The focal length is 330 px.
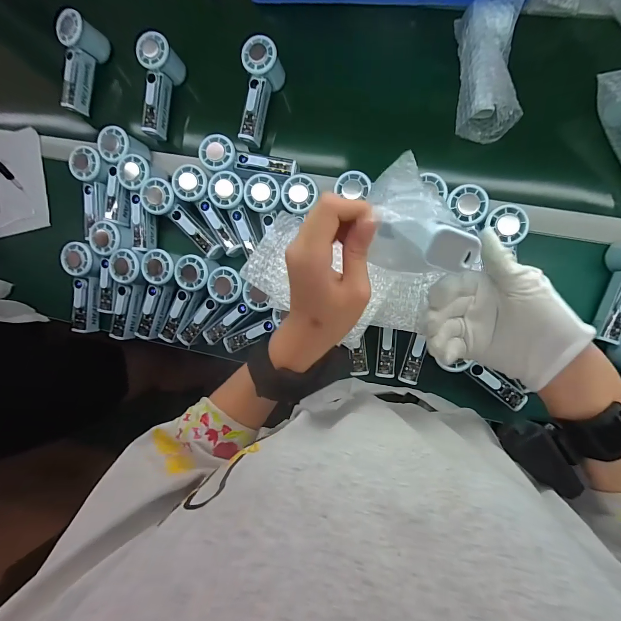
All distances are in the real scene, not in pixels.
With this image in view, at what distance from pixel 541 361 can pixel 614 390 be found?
0.056m

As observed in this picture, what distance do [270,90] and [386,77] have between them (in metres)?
0.312

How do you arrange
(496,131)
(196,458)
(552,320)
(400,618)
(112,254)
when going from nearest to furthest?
(400,618)
(552,320)
(196,458)
(496,131)
(112,254)

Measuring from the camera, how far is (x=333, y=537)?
14.5 cm

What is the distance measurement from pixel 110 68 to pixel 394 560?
890mm

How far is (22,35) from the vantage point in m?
0.938

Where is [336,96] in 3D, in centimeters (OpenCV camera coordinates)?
(6.6, -49.7, 77.5)

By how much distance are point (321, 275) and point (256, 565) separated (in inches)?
6.24

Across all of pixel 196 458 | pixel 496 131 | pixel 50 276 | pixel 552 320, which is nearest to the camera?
pixel 552 320

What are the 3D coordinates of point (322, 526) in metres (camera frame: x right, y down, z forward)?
(0.006, 0.100, 0.149)

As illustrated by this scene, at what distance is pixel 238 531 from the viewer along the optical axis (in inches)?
5.92

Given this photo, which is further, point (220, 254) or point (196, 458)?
point (220, 254)

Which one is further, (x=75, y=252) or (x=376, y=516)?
(x=75, y=252)

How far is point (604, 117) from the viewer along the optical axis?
44.6 centimetres

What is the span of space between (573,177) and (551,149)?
65 mm

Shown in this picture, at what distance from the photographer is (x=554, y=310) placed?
0.211 meters

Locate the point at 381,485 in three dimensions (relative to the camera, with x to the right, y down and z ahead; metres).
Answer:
(0.038, 0.091, 0.165)

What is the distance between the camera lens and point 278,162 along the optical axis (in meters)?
0.539

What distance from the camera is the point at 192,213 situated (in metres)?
0.574

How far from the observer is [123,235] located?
585mm

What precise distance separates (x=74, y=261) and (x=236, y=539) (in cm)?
61.1

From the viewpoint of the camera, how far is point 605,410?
0.213 m

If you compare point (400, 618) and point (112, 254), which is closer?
point (400, 618)
